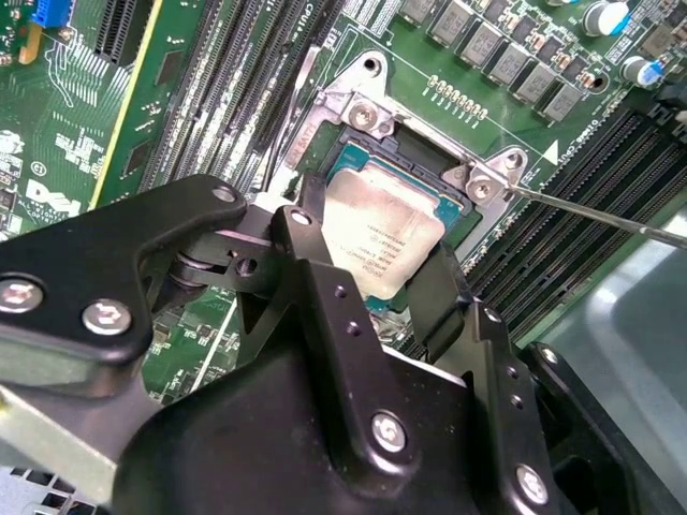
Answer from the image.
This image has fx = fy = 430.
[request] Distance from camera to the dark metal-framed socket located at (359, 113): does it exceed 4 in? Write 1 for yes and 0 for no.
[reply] 1
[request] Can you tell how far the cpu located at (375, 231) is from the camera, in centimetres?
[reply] ~14.8 cm.
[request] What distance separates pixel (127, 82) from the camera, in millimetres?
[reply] ~134 mm.
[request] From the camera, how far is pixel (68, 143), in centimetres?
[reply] ~14.4 cm.
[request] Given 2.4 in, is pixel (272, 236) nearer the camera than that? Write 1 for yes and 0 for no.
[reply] 0
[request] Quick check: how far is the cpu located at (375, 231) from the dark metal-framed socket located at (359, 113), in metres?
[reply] ~0.040 m.
